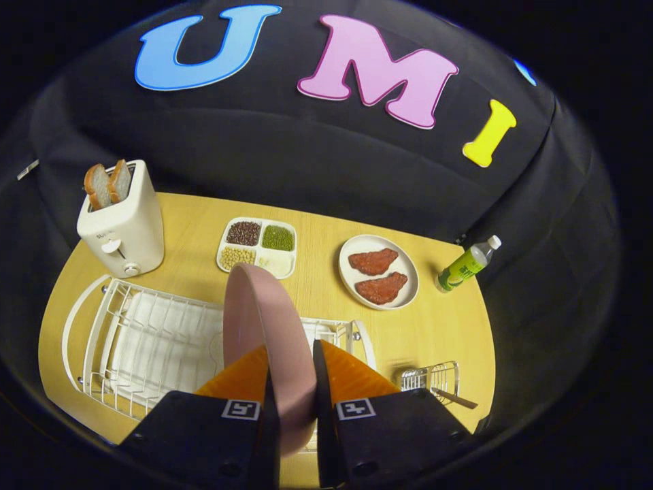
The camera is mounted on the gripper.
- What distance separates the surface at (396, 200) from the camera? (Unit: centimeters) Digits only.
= 65.2
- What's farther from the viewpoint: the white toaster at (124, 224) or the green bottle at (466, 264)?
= green bottle
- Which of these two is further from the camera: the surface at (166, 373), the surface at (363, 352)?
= surface at (363, 352)
